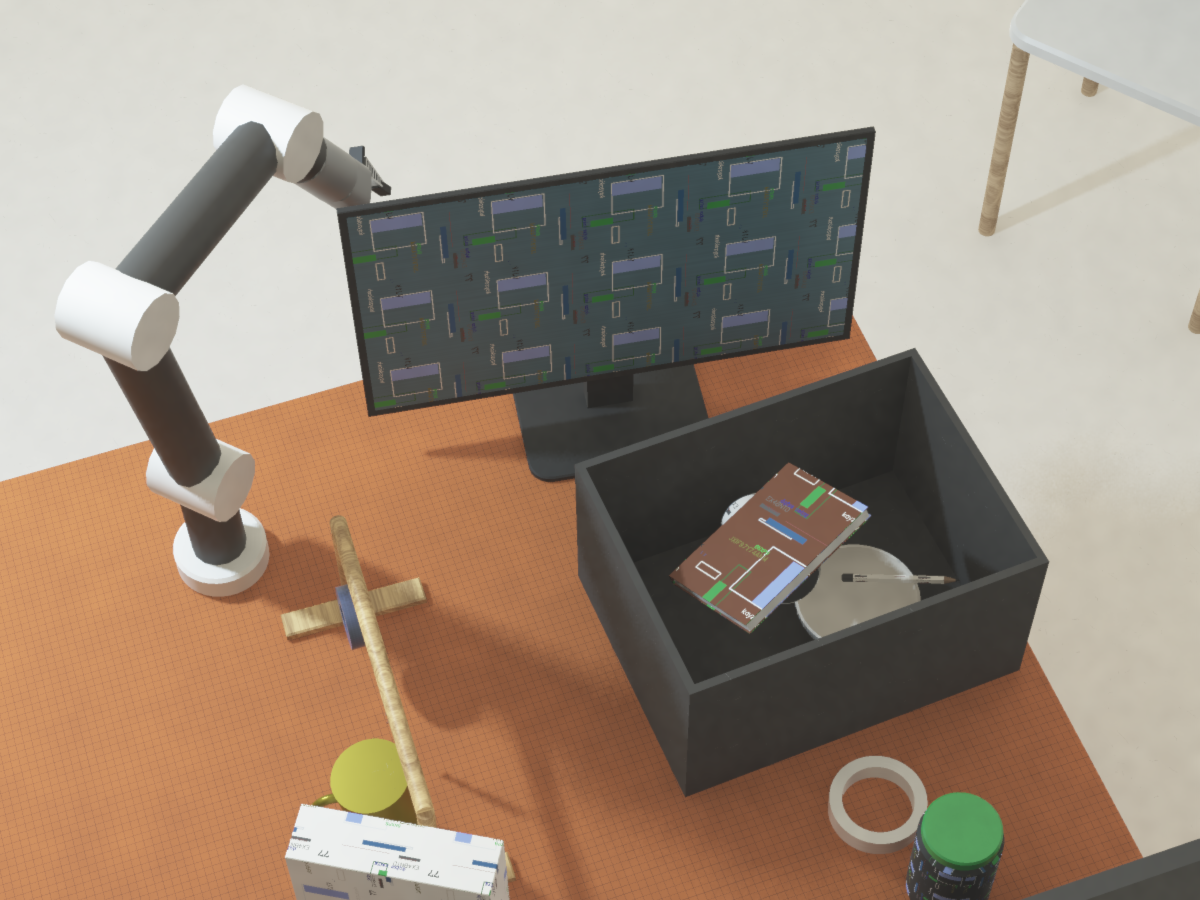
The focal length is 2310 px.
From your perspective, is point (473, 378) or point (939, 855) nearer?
point (939, 855)

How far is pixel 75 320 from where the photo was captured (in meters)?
2.160

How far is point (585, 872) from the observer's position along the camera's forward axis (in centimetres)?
239.4

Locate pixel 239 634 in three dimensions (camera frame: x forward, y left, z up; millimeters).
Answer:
(2565, 401, -205)

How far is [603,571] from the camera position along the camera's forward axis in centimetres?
246.4

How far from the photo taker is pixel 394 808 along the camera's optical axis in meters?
2.277

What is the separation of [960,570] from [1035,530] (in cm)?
95.0

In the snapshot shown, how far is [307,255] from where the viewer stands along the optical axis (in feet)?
12.536

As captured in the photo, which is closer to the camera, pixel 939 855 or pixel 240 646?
pixel 939 855

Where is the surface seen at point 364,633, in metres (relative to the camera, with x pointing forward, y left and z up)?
(2.349, 0.240, -0.187)

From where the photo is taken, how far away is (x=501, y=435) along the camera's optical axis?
2.720 metres

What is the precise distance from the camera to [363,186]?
8.429 ft

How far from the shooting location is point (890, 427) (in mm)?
2604

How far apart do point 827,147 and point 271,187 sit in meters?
1.691

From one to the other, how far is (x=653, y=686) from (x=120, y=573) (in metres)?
0.641

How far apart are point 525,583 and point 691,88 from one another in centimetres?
165.2

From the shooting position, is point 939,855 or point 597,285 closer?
point 939,855
